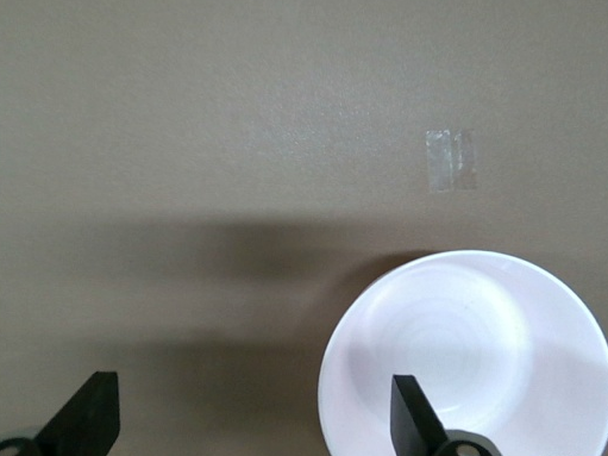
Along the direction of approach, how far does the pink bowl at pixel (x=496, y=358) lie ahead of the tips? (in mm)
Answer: 60
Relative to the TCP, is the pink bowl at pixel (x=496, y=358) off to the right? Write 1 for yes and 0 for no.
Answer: 1
